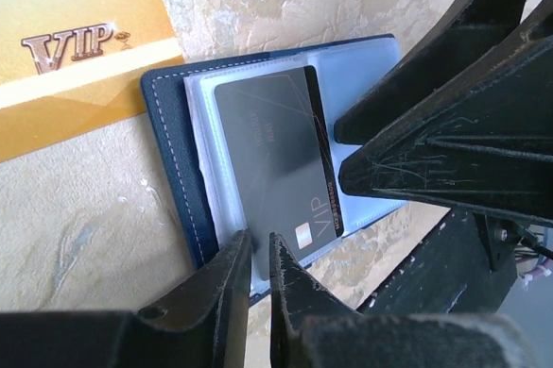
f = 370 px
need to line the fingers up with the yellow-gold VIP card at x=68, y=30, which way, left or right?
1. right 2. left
2
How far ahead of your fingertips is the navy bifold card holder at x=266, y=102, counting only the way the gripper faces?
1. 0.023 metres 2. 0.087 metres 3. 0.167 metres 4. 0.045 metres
4
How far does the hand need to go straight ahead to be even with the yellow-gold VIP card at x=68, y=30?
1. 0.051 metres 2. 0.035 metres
2
